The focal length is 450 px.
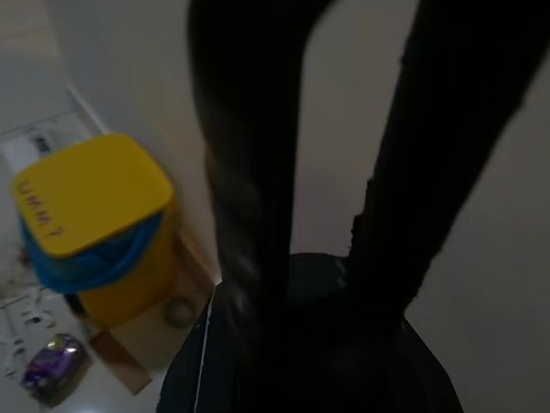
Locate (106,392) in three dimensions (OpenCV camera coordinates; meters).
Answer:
(-0.296, 0.326, 0.778)

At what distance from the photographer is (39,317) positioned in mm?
855

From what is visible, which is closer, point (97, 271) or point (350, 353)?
point (350, 353)

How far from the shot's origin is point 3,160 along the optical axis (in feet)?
3.671

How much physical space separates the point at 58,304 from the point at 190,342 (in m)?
0.917

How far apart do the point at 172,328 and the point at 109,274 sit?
22.2 cm

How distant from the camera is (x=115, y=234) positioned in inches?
26.46

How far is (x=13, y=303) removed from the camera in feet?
2.849

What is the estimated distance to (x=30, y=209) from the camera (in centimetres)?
69.2

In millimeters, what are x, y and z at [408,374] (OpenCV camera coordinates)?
(21, 27, 72)

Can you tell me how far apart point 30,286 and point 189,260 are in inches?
12.95

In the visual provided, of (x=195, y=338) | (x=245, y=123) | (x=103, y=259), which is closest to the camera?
(x=245, y=123)

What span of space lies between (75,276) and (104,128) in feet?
1.694

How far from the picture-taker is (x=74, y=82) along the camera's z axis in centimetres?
116.6

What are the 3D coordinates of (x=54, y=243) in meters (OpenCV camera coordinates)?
(-0.327, 0.055, 0.651)

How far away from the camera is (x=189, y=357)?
74 mm

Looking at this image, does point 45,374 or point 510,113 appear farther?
point 45,374

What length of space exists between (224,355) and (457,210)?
41 millimetres

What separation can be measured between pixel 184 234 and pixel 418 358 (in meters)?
0.827

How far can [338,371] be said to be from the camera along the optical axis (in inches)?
2.71

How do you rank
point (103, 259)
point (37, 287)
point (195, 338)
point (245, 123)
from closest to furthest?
point (245, 123), point (195, 338), point (103, 259), point (37, 287)

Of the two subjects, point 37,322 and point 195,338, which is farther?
point 37,322

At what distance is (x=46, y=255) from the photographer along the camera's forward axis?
658 millimetres
